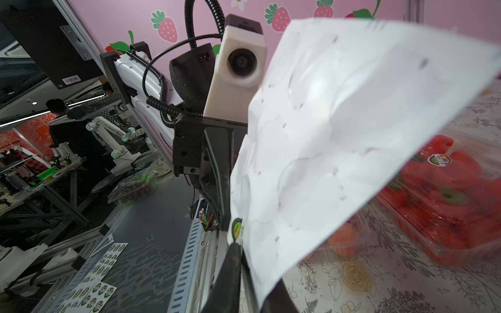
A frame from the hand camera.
By how much, and which way, is the small fruit box at (441, 200) off to the side of the gripper?
Answer:
23.9 centimeters right
How far past the fingertips, in the pointing direction, is the small fruit box at (441, 200)?
Answer:
11.0 centimeters
